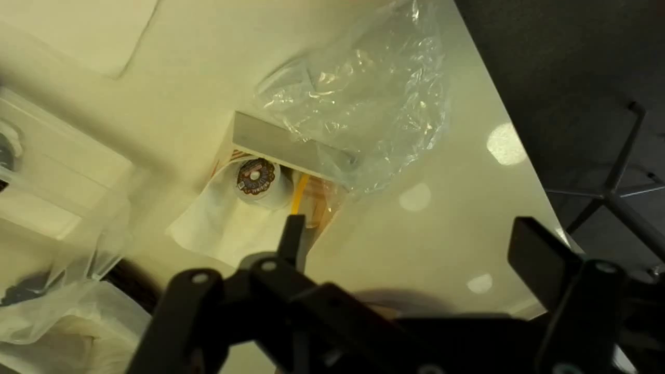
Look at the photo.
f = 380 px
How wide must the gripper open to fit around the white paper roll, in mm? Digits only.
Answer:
55
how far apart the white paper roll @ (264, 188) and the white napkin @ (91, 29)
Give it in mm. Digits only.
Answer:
195
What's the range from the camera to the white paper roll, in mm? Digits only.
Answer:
353
